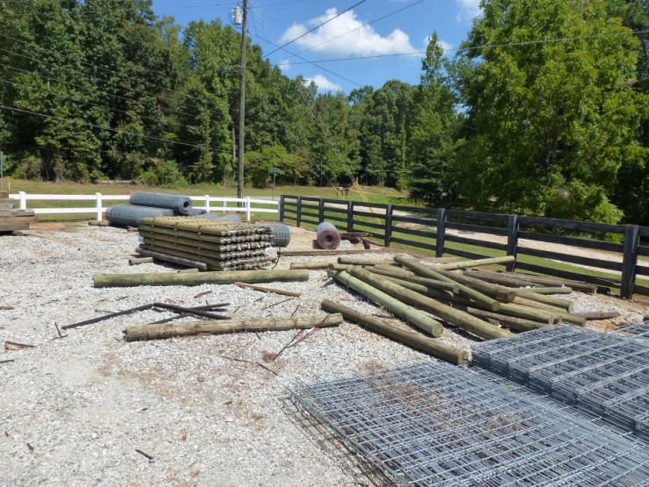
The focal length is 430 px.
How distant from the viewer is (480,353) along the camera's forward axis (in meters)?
4.68

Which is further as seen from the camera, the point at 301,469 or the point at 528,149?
the point at 528,149

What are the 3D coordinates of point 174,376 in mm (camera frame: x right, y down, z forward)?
(-1471, 1311, 4195)

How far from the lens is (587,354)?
4.68m

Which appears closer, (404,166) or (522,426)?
(522,426)

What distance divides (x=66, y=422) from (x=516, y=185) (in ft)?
72.8

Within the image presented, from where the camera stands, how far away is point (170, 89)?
5028 cm

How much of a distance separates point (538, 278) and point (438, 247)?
3413 mm

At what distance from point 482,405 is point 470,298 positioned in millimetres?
2783

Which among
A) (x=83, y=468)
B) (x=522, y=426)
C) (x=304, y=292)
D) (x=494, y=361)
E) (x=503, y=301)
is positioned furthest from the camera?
(x=304, y=292)

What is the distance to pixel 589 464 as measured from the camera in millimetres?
2865

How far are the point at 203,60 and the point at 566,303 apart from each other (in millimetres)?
58914

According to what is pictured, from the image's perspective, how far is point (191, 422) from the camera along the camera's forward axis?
3.41 metres

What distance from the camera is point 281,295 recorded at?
7.29 meters

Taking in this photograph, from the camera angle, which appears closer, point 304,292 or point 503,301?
point 503,301

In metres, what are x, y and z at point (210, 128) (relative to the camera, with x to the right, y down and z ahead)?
(-13.87, -14.03, 52.09)

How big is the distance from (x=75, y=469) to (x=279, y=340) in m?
2.74

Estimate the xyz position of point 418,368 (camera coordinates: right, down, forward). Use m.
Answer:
(0.99, 1.32, 4.47)

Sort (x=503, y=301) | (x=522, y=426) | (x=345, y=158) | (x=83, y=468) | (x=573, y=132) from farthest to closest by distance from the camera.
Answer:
1. (x=345, y=158)
2. (x=573, y=132)
3. (x=503, y=301)
4. (x=522, y=426)
5. (x=83, y=468)

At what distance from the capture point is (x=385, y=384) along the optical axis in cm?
409

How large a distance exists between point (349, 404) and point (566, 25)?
72.6 feet

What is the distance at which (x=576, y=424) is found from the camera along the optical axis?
3404 mm

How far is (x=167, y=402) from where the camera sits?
3705 mm
